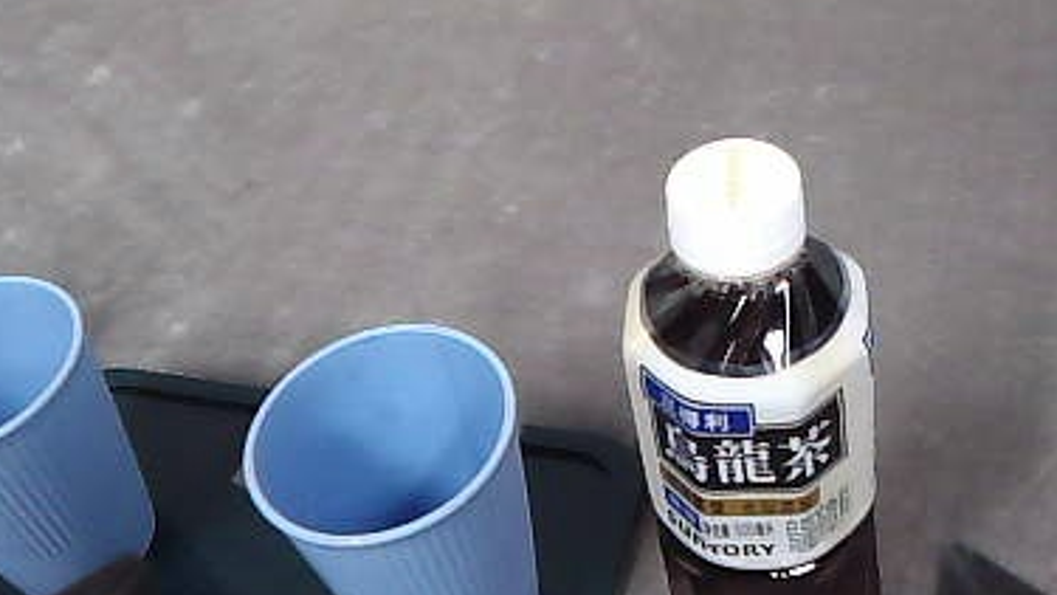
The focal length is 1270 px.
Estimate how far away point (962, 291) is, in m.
0.513
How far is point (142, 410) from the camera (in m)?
0.541
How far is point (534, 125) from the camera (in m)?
0.635
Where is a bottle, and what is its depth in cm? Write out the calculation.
Location: (751, 320)
Edges: (642, 444), (873, 432)
Size in pixels = √((873 − 642)² + (444 − 432)²) = 231 px
Actual size ≈ 5.6 cm
Distance from the camera = focal length × actual size / size in pixels = 1270 × 5.6 / 231 = 30.8 cm
